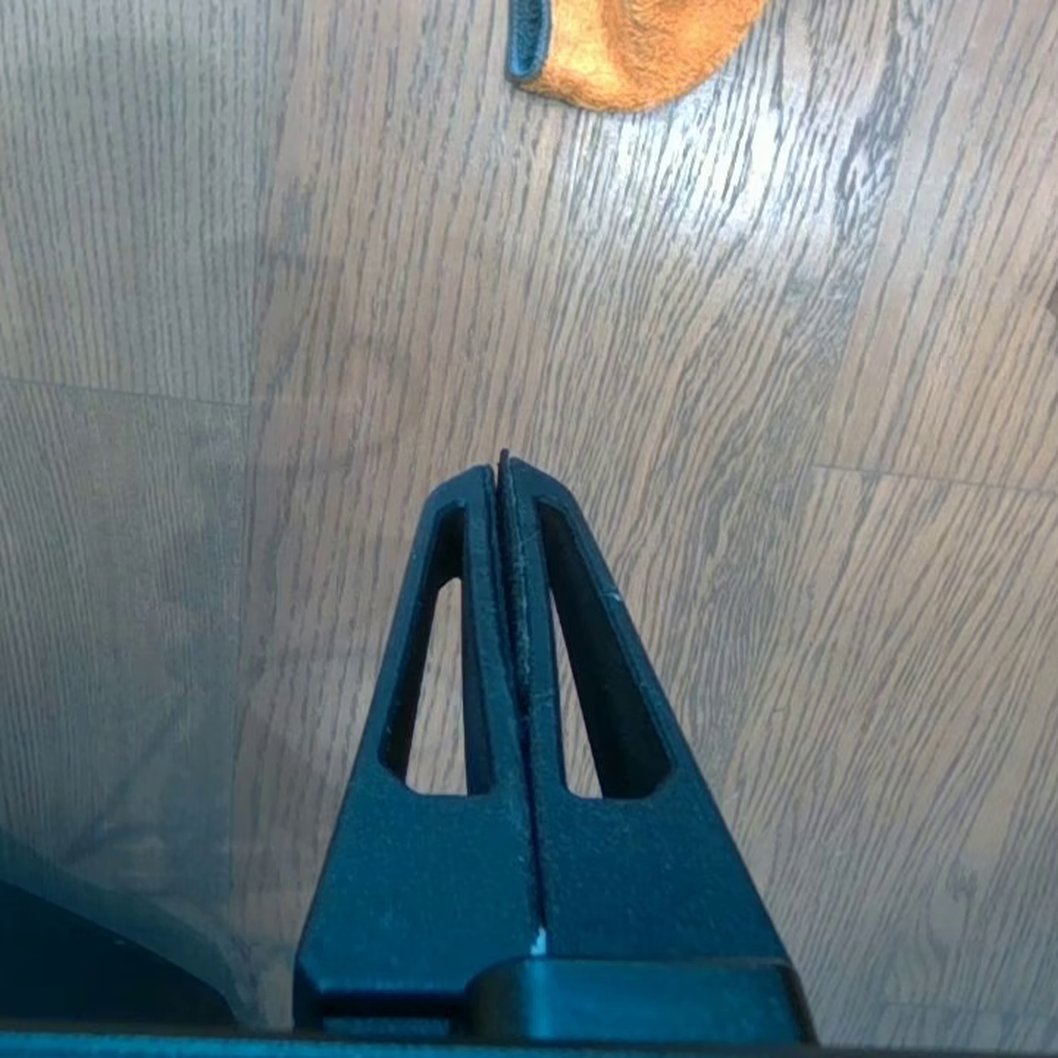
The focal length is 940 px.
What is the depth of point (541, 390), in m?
0.42
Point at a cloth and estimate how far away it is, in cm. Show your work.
Location: (603, 53)
Opposite edges: (509, 55), (729, 55)
Apparent size = 729 − 509 = 220 px
Actual size ≈ 8.3 cm
Depth = focal length × actual size / apparent size = 940 × 8.3 / 220 = 35.5 cm
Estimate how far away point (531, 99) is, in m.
0.38
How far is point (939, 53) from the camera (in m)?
0.37
